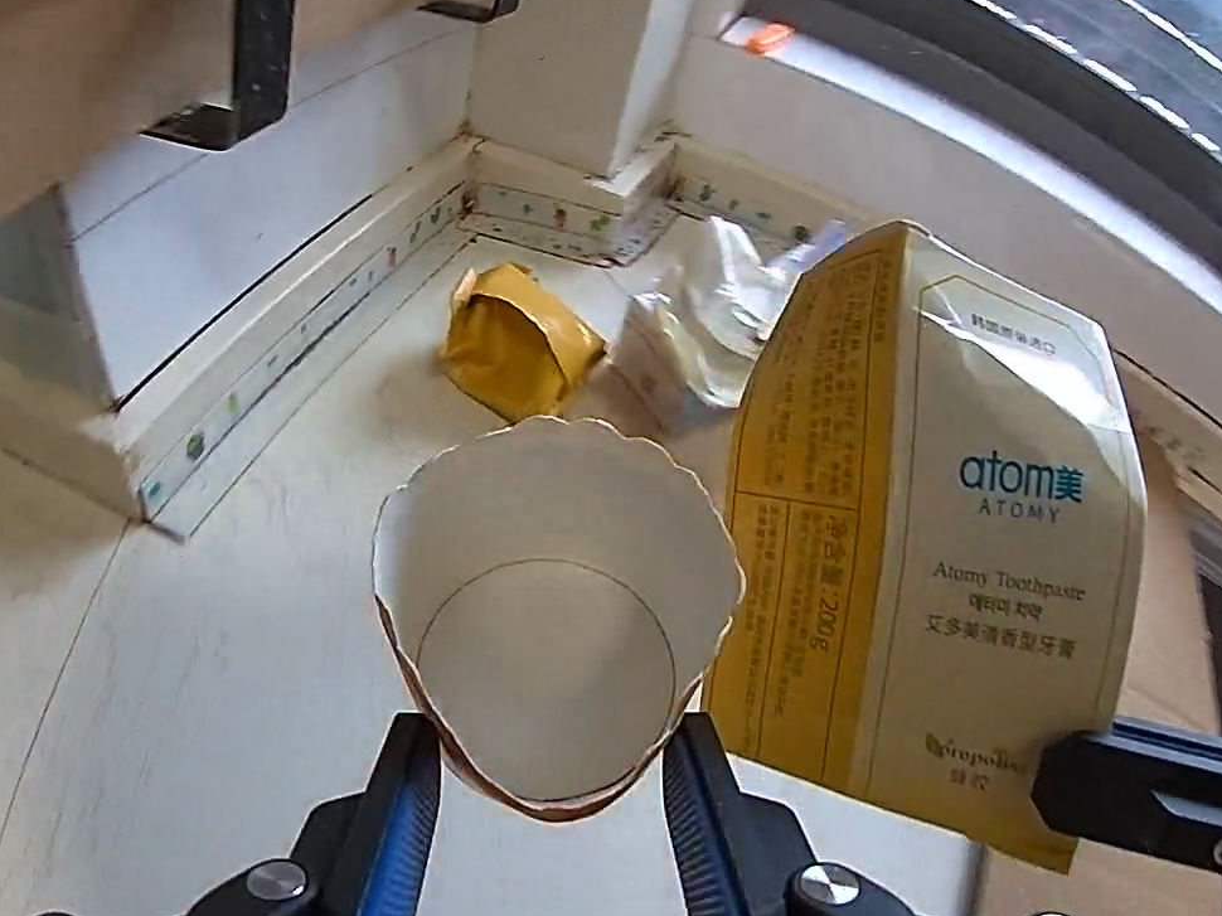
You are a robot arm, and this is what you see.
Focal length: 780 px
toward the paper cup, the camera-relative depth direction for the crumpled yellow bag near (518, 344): closer
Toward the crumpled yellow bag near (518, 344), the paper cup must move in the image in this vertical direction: up.
